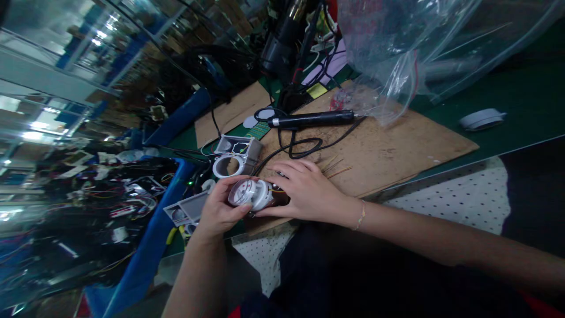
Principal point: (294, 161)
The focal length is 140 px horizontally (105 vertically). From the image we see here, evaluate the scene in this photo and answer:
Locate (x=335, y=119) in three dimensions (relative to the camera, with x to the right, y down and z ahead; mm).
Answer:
(85, -116, 284)

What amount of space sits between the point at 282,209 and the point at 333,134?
22.4cm

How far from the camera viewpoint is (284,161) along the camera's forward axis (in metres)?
0.251

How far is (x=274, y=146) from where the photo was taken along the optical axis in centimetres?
36.4

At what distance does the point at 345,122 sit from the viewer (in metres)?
0.297

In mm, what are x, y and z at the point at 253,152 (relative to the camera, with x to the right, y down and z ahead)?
(-106, -31, 350)

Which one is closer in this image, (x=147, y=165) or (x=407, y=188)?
(x=407, y=188)

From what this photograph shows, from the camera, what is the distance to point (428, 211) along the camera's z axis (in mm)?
303

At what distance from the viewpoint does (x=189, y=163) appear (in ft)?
1.598

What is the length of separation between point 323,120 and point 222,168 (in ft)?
0.976

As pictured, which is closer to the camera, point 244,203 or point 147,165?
point 244,203

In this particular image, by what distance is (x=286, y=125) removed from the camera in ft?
1.116

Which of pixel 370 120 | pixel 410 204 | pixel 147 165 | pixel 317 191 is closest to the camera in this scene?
pixel 317 191

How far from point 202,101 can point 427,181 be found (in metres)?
0.877

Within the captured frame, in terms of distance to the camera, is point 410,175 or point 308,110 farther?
point 308,110

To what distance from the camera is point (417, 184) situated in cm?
32.4

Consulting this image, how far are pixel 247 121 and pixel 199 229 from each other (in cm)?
41.5

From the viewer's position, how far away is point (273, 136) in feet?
1.243

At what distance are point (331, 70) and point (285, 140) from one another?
30.3 centimetres

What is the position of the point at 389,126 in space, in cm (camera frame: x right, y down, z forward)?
(17.3, -8.7, 25.2)

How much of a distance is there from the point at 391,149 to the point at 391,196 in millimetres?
202

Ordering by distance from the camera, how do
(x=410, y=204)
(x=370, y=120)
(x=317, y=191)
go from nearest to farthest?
(x=317, y=191), (x=370, y=120), (x=410, y=204)

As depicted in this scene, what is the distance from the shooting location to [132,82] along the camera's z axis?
4116 millimetres
